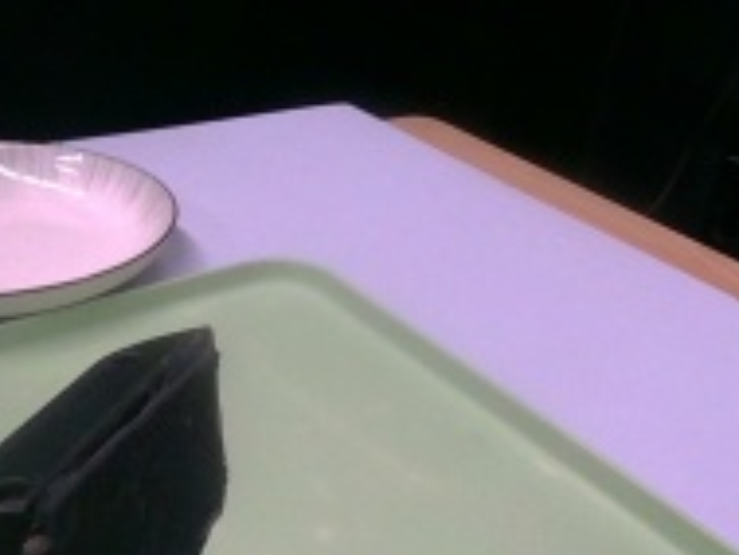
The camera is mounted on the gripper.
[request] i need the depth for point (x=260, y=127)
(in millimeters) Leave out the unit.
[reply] 698
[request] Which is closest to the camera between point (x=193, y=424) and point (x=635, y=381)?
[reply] point (x=193, y=424)
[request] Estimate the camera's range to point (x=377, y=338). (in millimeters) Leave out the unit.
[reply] 426
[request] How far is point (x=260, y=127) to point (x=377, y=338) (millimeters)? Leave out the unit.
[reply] 322
